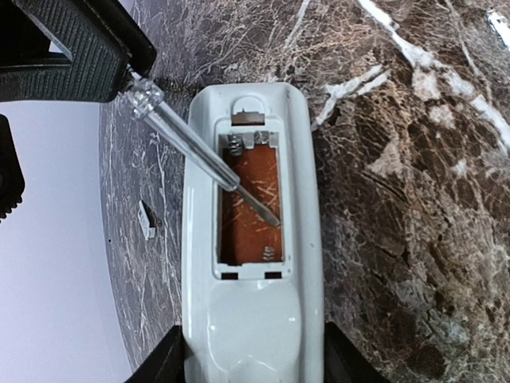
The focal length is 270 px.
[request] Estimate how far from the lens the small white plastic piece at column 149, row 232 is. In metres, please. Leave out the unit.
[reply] 0.280
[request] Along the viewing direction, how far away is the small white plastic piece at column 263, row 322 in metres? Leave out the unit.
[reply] 0.078
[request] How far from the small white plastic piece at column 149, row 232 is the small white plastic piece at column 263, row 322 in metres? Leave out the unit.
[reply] 0.230
